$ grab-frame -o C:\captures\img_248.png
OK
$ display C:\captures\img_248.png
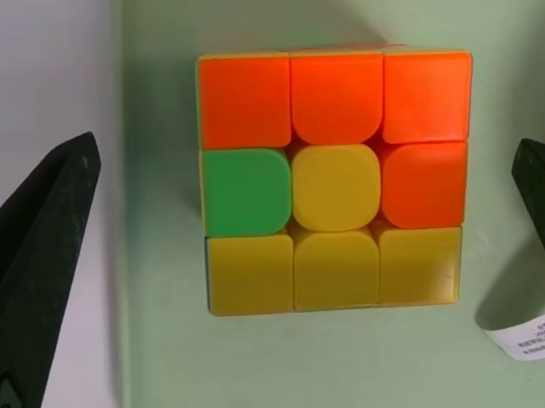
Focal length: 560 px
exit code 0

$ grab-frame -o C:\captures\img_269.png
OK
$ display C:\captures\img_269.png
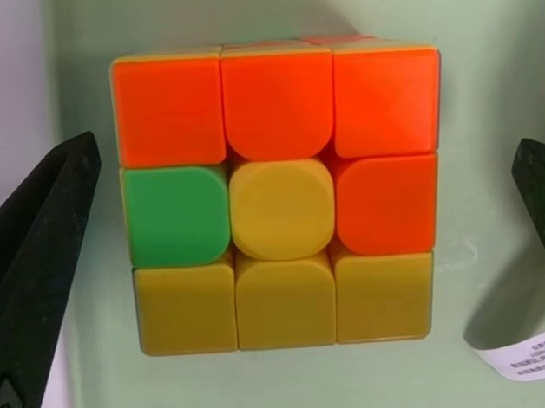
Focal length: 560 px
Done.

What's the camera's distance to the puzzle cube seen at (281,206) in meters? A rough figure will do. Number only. 0.10
